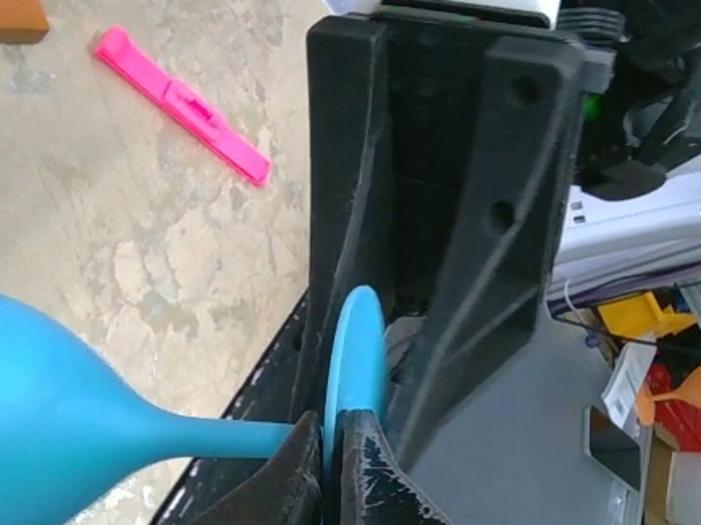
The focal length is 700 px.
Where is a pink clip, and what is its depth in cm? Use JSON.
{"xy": [162, 89], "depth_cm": 51.9}
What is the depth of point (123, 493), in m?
0.428
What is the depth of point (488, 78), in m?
0.175
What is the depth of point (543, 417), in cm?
81.2
